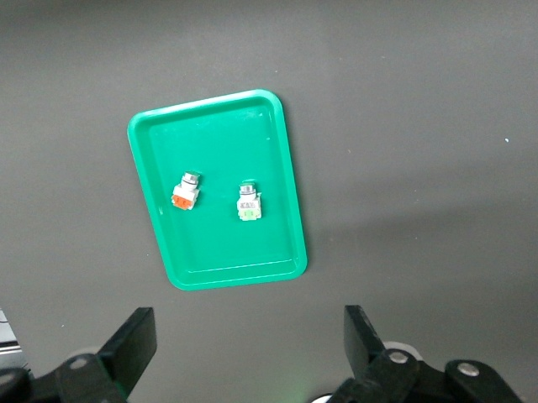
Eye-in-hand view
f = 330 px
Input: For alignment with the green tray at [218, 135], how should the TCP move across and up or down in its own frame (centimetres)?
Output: Left by 8.0cm, then up by 14.6cm
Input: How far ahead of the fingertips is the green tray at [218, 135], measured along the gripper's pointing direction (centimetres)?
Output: 40.8cm
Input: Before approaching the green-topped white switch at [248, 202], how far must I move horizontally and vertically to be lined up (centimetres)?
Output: Left by 3.0cm, then up by 3.2cm
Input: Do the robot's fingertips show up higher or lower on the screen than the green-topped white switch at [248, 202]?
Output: Lower
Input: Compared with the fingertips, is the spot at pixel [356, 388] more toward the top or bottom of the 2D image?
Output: Bottom
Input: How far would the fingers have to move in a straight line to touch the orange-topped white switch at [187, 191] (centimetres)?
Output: 42.8cm
